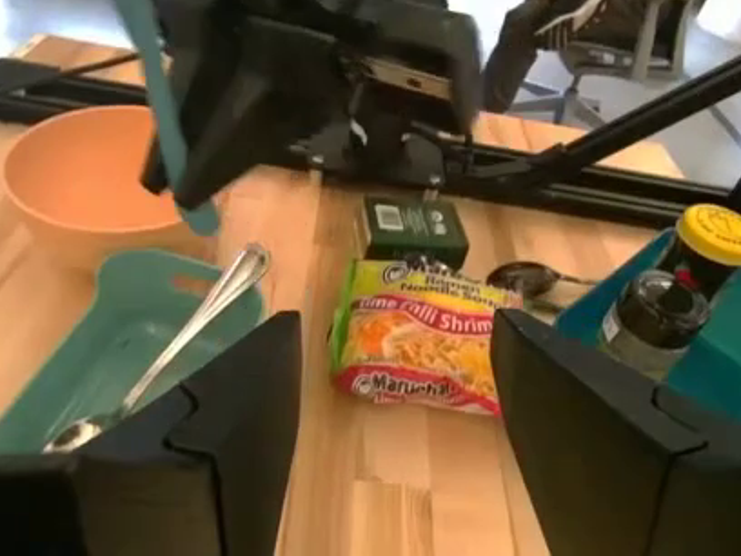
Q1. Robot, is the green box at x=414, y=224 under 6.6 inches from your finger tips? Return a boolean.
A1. false

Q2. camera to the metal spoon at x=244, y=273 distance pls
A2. Roughly 13.6 inches.

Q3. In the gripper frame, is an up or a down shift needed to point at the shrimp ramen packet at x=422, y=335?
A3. Move the gripper down.

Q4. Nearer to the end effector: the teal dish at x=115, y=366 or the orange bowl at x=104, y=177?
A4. The teal dish is nearest.

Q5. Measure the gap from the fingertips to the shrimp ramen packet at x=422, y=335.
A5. approx 10.4 inches

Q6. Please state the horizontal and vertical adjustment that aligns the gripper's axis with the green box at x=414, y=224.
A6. The alignment correction needed for the green box at x=414, y=224 in the gripper's frame is 1.5 inches to the right and 3.8 inches down.

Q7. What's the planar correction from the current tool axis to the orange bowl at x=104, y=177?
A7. To center the orange bowl at x=104, y=177 on the tool axis, the gripper moves 7.8 inches to the left and 2.2 inches down.

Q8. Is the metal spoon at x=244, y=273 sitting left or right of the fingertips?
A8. From what I can see, left.

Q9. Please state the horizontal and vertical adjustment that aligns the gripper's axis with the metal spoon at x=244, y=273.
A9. It's 2.9 inches to the left and 3.3 inches down in the gripper's frame.

